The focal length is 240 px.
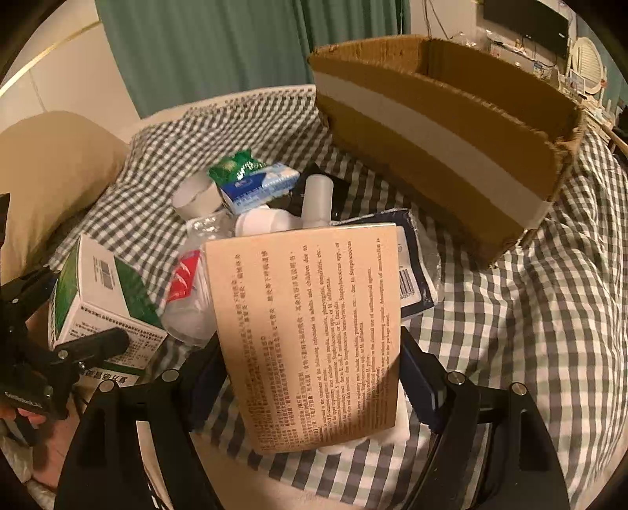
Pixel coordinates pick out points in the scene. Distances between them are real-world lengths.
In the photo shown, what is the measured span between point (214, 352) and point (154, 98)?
1182 mm

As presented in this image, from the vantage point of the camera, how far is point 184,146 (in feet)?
1.239

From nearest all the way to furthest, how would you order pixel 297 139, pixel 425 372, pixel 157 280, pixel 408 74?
pixel 425 372 < pixel 408 74 < pixel 157 280 < pixel 297 139

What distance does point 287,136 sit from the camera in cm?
35.2

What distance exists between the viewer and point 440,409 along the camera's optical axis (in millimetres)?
62

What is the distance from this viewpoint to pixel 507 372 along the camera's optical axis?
115 millimetres

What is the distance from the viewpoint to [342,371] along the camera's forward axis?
9.1 cm

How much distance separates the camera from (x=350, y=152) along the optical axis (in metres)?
0.289

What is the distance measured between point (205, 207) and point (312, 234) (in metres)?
0.239

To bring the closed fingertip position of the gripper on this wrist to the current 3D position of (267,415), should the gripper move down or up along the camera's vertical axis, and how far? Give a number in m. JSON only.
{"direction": "down", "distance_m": 0.029}

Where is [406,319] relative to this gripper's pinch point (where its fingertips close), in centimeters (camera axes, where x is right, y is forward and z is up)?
(7.2, 5.0, -0.8)

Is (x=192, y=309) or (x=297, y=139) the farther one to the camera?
(x=297, y=139)

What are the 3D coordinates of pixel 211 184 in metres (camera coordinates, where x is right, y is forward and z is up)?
(-0.125, 0.268, 0.097)

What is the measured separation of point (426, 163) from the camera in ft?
0.582

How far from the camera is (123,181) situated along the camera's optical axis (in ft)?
1.032

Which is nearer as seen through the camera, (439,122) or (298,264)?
(298,264)

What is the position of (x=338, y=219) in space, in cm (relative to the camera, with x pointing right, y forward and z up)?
(2.4, 23.3, 4.3)

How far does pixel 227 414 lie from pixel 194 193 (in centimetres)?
30.0

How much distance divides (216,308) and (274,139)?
0.356 metres

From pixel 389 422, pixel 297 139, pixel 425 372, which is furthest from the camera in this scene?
pixel 297 139

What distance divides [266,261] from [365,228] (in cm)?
3.9

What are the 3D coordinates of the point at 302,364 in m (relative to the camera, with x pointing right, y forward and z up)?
(-0.004, 0.088, -0.039)

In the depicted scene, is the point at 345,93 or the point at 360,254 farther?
the point at 345,93

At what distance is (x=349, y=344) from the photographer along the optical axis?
0.091 meters

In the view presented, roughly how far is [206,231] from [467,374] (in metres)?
0.302

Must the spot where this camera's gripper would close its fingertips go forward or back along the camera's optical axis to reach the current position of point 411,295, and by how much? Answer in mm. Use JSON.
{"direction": "forward", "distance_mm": 46}

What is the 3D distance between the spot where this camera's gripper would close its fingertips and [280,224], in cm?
10.5
